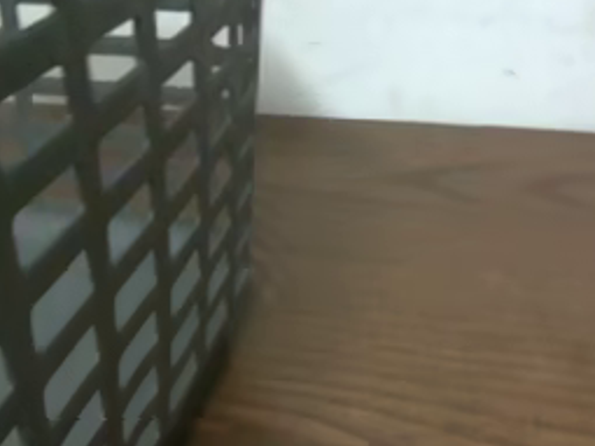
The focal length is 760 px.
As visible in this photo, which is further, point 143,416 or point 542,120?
point 542,120

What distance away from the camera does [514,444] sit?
0.316 m

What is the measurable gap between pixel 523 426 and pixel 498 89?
1.110 feet

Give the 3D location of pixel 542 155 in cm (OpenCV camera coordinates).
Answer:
(18.3, -5.0, 55.8)

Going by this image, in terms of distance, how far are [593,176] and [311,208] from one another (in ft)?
0.670

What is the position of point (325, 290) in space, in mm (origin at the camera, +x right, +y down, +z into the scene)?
(16, 38, 420)

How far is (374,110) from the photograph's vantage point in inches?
24.62

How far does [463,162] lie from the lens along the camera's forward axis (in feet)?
1.819

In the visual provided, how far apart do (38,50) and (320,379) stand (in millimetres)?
245

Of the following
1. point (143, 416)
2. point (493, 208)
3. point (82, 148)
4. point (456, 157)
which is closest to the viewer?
point (82, 148)

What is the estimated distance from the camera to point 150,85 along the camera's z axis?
20.6 cm

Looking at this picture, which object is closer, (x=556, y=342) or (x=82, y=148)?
(x=82, y=148)

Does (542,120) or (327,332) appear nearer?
(327,332)

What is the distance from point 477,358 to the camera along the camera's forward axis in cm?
36.5

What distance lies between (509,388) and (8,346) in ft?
0.826

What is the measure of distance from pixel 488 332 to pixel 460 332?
0.014 m

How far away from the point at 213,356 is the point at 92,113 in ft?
0.595

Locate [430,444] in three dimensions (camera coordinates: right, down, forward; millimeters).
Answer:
(57, 95, 319)

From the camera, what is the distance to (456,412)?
0.334m

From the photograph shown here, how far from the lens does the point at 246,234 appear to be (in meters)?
0.345

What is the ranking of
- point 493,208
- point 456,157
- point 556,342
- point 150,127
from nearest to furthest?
point 150,127
point 556,342
point 493,208
point 456,157

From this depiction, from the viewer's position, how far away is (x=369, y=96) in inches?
24.44

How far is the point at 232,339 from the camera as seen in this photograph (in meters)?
0.384
